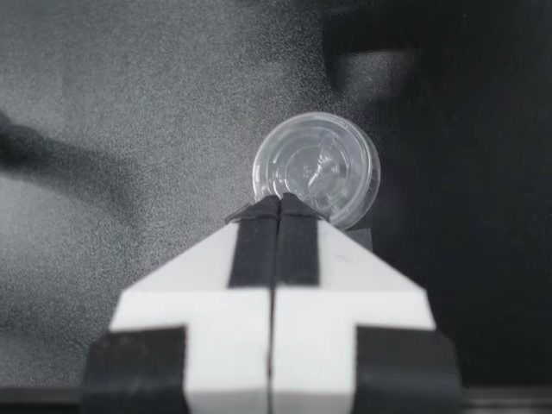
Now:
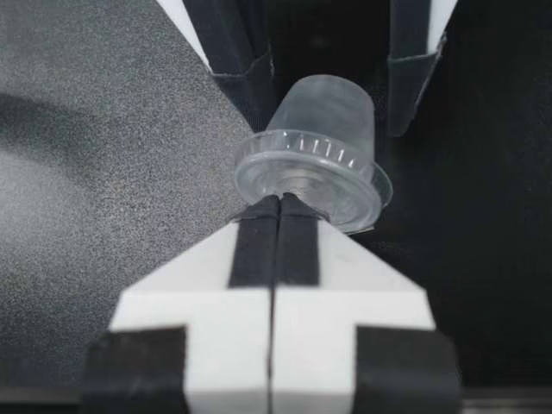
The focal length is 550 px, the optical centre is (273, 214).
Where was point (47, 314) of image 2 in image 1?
[91, 334]
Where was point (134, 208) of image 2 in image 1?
[171, 245]
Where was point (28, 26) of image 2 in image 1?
[81, 84]
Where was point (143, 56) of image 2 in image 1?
[182, 116]
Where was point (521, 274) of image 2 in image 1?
[493, 311]
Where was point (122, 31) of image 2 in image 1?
[164, 94]
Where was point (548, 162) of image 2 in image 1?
[515, 221]
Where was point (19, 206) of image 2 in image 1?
[69, 239]
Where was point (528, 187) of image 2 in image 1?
[499, 240]
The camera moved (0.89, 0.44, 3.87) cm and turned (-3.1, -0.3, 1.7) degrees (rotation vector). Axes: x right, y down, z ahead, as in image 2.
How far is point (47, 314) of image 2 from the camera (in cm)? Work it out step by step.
In image 1: (91, 334)
Lens distortion: small
Corrected for the turn = (91, 334) rotated by (3.1, 0.3, -1.7) degrees = (99, 308)
Disparity in x = 99 - 47 = 52 px
Pixels from centre = 99 - 273 = -174 px
Depth = (focal length * move right - pixels from centre * move ahead) / disparity = (550 * 0.89 - (-174) * 3.87) / 52 = (489.5 - (-673.38)) / 52 = 1162.88 / 52 = 22.4 cm
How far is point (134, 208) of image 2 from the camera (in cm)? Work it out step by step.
In image 1: (171, 245)
Lens distortion: small
Corrected for the turn = (171, 245) rotated by (3.1, 0.3, -1.7) degrees = (175, 218)
Disparity in x = 175 - 134 = 41 px
Pixels from centre = 175 - 273 = -98 px
Depth = (focal length * move right - pixels from centre * move ahead) / disparity = (550 * 0.89 - (-98) * 3.87) / 41 = (489.5 - (-379.26)) / 41 = 868.76 / 41 = 21.2 cm
